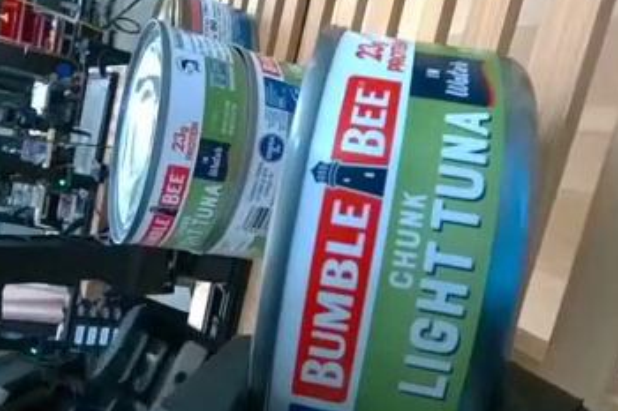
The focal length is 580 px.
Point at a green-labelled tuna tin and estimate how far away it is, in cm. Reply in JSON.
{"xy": [399, 254], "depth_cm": 7.5}
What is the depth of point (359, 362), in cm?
7.8
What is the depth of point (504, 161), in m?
0.077
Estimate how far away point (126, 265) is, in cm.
62.0
